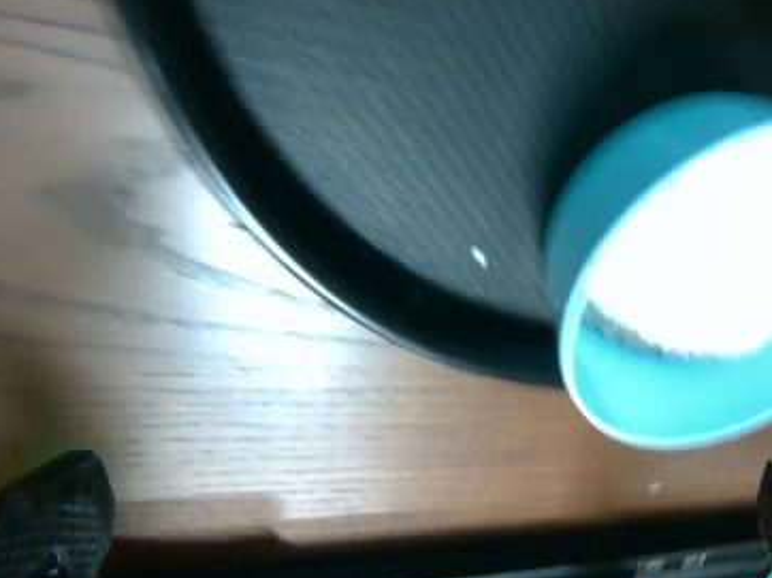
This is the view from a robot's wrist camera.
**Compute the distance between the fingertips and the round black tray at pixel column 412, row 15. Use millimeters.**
129 mm

